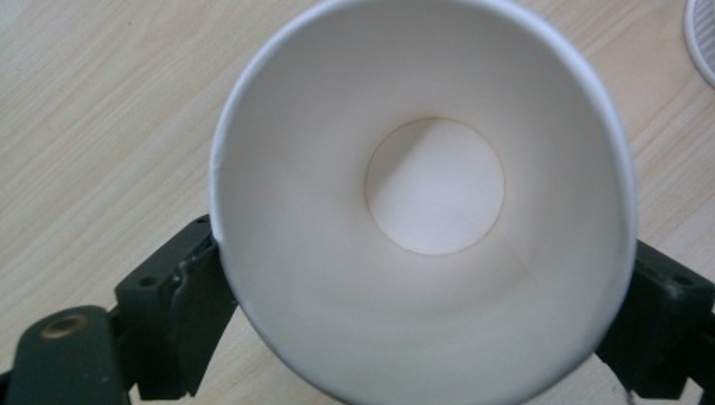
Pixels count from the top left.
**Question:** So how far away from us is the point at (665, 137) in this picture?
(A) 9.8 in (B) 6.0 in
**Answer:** (B)

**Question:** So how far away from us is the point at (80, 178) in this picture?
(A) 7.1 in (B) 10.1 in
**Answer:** (A)

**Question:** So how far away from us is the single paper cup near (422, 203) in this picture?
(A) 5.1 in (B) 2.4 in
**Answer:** (A)

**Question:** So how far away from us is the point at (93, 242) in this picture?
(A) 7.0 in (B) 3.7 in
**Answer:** (A)

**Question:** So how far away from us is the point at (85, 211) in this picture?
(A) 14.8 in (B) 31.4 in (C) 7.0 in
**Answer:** (C)

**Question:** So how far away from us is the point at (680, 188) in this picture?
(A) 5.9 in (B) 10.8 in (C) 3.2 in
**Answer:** (A)

